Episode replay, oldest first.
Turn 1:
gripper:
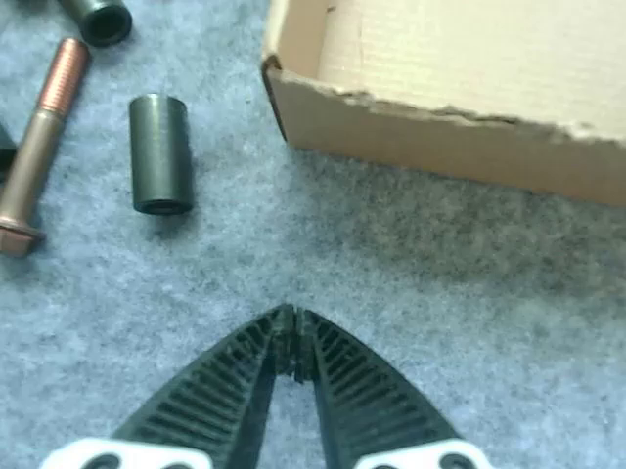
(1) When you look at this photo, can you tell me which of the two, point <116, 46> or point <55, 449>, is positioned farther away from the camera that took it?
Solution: Point <116, 46> sits farther back.
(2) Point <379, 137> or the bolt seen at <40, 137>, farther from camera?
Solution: The bolt seen at <40, 137> is deeper.
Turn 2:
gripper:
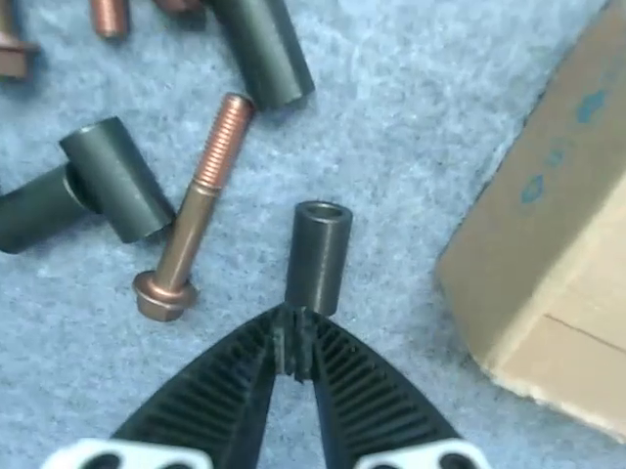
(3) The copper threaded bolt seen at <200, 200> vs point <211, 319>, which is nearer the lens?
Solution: I'd say the copper threaded bolt seen at <200, 200>.
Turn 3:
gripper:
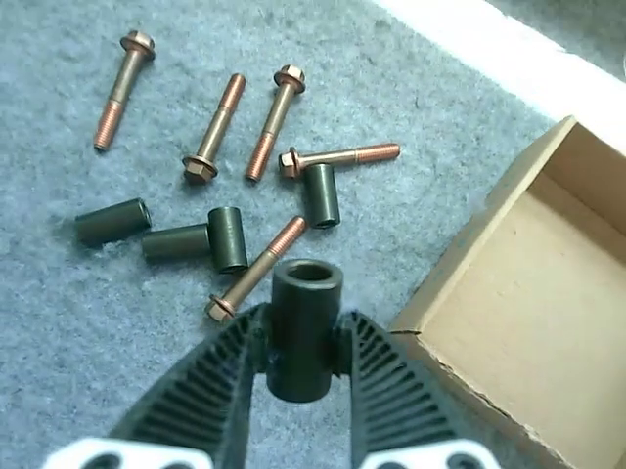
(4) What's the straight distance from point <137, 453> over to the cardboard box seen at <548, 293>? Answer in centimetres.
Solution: approx 25.6 cm
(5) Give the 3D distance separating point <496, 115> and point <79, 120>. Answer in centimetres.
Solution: They're about 26.3 cm apart.
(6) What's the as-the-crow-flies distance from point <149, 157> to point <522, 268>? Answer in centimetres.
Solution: Estimated: 23.3 cm.
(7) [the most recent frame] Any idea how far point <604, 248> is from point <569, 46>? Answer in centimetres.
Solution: ~15.2 cm
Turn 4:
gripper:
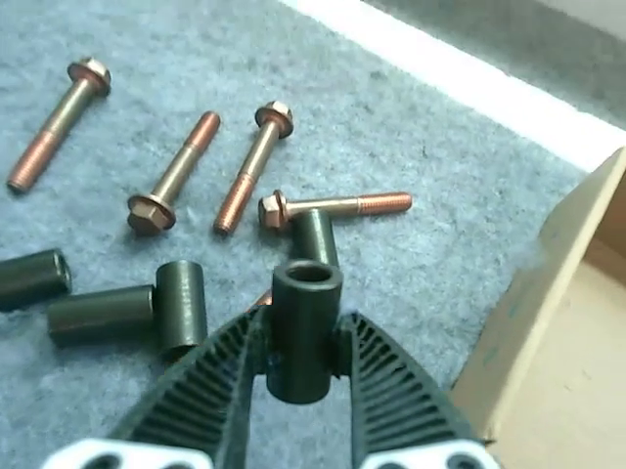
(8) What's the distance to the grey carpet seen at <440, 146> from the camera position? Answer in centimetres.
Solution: Depth: 25.2 cm.
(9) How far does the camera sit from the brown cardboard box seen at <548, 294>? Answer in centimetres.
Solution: The brown cardboard box seen at <548, 294> sits about 14.8 cm away.
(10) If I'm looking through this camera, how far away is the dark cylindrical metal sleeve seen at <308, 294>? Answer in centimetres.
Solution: I'd say 11.5 cm.
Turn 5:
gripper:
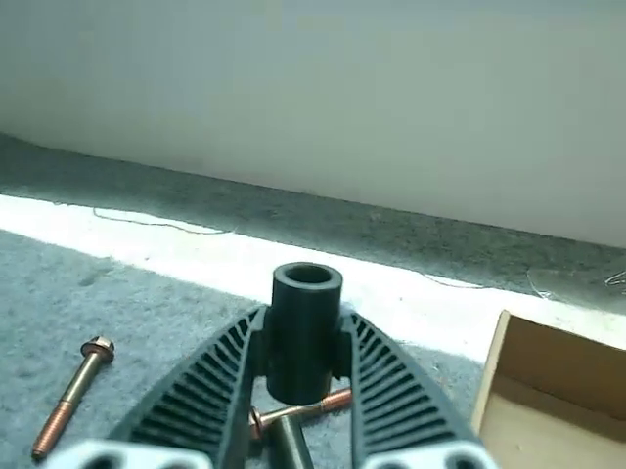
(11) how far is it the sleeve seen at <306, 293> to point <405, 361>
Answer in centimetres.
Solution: 3.1 cm or so.
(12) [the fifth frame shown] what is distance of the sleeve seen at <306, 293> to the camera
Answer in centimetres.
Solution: The depth is 11.6 cm.
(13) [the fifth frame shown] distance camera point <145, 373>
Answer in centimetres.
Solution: Depth: 28.1 cm.
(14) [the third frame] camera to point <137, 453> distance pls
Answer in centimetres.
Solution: It's 7.0 cm away.
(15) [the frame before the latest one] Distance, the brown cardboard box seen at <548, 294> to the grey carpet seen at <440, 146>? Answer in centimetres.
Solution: I'd say 12.5 cm.
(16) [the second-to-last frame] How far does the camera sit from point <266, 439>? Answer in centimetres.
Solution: It's 15.8 cm away.
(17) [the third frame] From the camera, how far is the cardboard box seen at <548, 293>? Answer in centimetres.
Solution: Approximately 26.7 cm.
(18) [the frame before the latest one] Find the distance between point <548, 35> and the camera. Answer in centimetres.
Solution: Its depth is about 33.2 cm.
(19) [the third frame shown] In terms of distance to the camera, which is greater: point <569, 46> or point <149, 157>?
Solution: Point <569, 46> is further away.
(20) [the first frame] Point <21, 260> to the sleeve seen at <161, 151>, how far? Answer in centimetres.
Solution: approx 6.0 cm
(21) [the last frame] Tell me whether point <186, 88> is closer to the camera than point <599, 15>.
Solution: No
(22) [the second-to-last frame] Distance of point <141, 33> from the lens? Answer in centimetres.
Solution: I'd say 25.7 cm.
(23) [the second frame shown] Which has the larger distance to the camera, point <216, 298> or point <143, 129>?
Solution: That would be point <216, 298>.
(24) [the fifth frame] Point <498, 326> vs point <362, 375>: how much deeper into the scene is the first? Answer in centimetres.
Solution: Something like 15.1 cm.
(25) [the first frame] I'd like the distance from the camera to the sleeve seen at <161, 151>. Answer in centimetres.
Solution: About 13.3 cm from the camera.
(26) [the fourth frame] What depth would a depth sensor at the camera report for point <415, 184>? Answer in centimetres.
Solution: Looks like 23.4 cm.
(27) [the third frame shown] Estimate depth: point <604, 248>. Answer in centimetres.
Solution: Roughly 27.9 cm.
